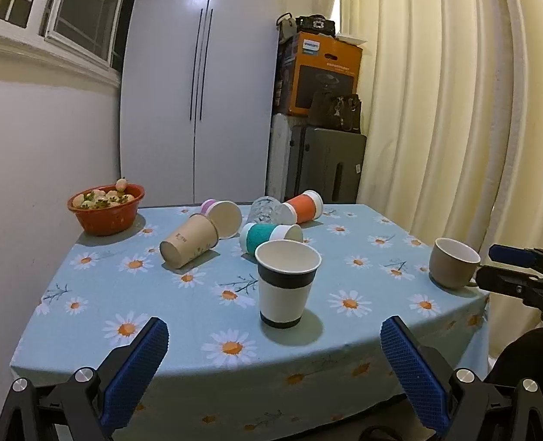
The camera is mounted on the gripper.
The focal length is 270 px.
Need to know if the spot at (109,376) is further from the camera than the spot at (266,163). No
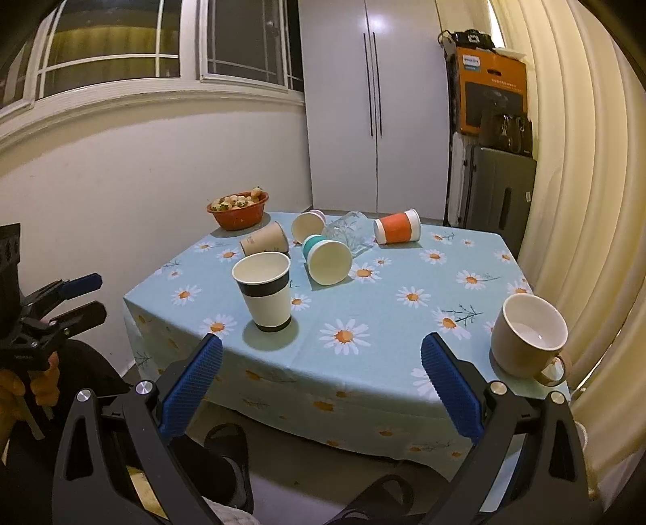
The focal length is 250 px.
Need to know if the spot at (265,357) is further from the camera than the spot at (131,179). No
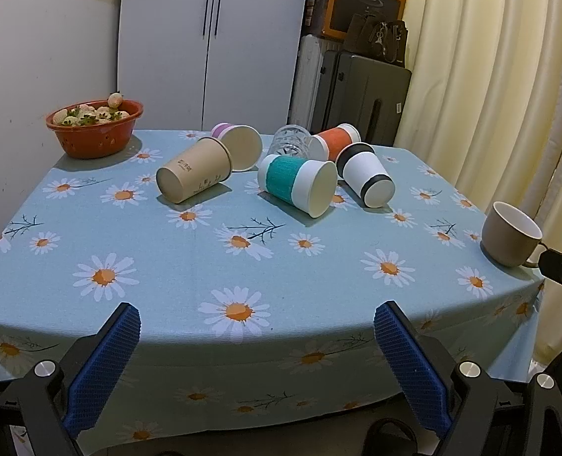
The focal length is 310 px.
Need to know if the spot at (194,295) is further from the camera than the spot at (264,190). No
